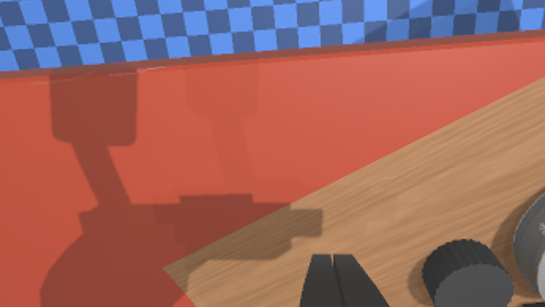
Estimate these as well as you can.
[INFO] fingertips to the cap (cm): 13.6
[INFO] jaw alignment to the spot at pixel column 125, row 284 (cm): 12.1 to the left, 9.3 down
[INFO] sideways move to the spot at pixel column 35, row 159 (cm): 15.5 to the left
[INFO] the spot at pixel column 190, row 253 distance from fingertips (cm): 14.2
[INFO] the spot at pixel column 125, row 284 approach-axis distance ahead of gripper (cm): 9.6
